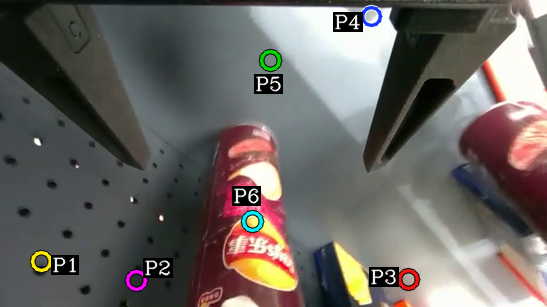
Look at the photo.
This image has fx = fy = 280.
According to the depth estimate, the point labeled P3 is 17.4 inches from the camera.
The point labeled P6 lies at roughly 6.7 inches from the camera.
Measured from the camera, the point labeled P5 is 10.5 inches away.
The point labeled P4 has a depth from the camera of 9.9 inches.
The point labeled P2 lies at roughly 7.1 inches from the camera.
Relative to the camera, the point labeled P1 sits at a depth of 5.8 inches.
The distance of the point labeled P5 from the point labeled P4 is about 3.9 inches.
